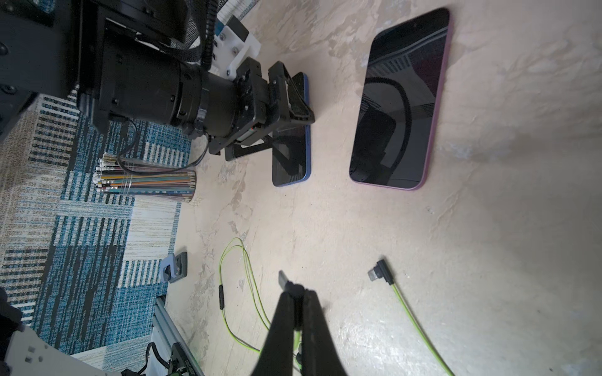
Give me the width of the phone at (410, 49), please. Use a full sentence.
The phone at (410, 49) has a width of 7.8 cm.
